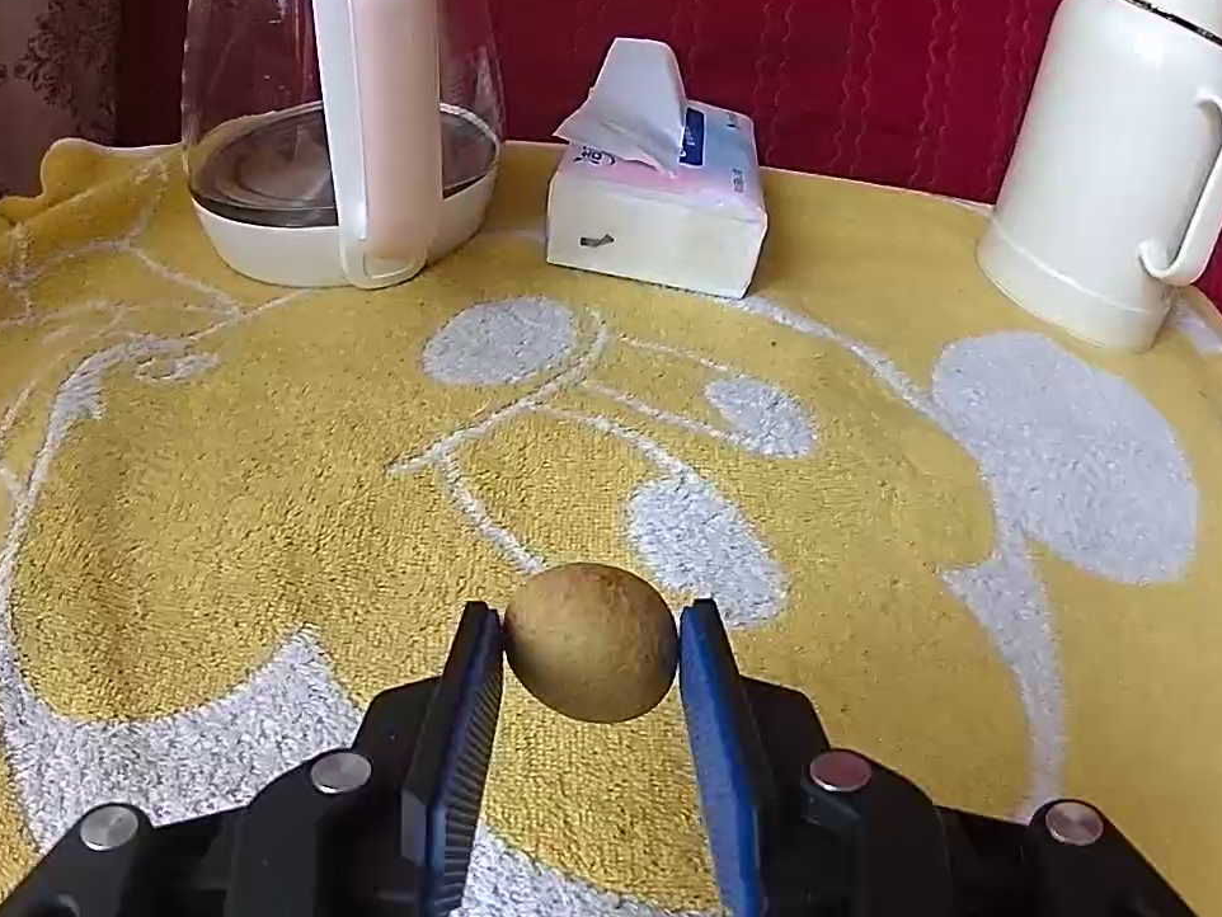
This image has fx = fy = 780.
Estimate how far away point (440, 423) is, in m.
0.25
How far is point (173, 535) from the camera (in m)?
0.20
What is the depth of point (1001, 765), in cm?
17.2
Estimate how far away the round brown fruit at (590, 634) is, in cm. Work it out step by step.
True size ≈ 2.6 cm
Edge pixels: (590, 563), (590, 723)
Size in pixels = 723 − 563 = 160 px
Depth = focal length × true size ÷ size in pixels = 780 × 2.6 ÷ 160 = 12.7 cm
